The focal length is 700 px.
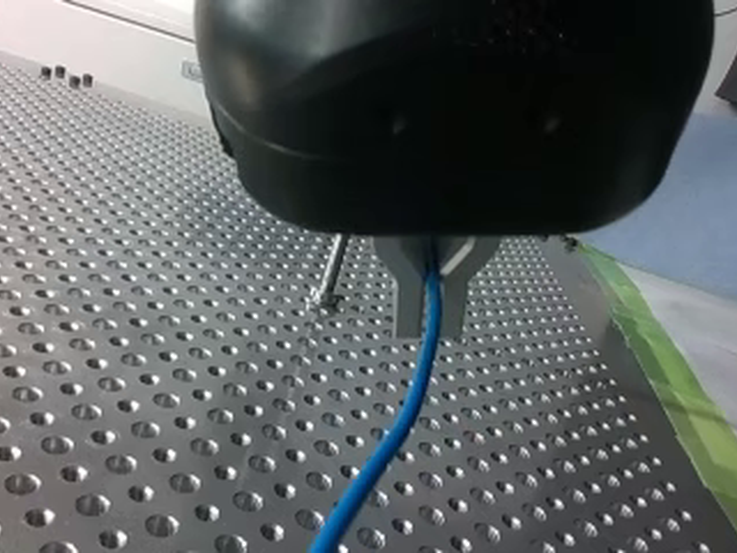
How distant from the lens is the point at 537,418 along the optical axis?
0.328 metres

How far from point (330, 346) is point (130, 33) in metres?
1.019

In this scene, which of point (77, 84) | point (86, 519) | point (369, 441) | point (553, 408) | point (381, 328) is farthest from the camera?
point (77, 84)

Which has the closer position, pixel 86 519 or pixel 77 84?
pixel 86 519

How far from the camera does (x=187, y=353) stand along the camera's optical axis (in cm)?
28.6

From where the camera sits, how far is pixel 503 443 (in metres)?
0.295

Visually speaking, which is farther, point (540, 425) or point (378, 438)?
point (540, 425)

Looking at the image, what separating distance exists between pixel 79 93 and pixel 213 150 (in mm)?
157

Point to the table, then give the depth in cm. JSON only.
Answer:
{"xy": [51, 346], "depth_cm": 26.2}

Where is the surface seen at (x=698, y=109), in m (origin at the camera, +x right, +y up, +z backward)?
(0.623, 0.315, -1.331)

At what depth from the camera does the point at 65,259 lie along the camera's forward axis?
1.096 feet

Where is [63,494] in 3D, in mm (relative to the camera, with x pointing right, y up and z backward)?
(-85, -61, -195)

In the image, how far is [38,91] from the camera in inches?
24.76

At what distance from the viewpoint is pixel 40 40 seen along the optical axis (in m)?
1.187

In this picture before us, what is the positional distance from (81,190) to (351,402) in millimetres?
241

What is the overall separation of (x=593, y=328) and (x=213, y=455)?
32.8 cm

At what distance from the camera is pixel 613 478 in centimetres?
29.7

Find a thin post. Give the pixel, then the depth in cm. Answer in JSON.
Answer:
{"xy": [332, 270], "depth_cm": 37.5}

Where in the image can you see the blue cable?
(397, 425)

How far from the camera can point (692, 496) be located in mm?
303
